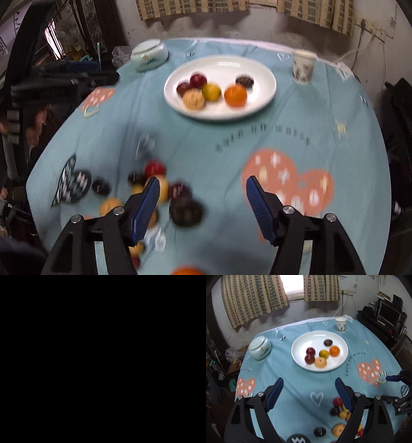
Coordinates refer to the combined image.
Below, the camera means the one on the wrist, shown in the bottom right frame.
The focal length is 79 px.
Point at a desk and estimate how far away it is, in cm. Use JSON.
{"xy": [296, 410], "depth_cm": 20.9}
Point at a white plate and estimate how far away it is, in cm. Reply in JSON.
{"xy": [339, 343], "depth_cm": 36.6}
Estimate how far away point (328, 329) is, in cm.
47.9
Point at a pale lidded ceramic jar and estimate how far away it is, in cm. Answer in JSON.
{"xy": [259, 347], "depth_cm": 33.0}
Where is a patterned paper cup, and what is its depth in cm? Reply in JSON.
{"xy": [341, 325], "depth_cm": 40.6}
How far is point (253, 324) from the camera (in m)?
0.833
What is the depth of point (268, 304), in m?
0.617
